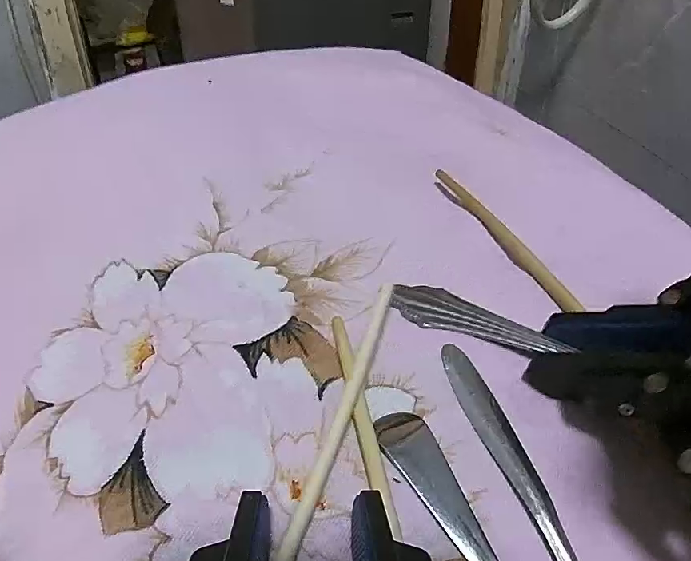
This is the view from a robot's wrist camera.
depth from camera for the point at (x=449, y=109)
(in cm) 30.9 cm.
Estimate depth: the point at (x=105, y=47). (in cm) 142.6 cm.
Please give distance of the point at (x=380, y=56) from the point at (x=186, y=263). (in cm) 29.5 cm.
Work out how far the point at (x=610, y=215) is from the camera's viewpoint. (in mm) 232 mm.
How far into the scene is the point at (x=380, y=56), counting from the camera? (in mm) 393 mm.
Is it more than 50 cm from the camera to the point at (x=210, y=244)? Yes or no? No.
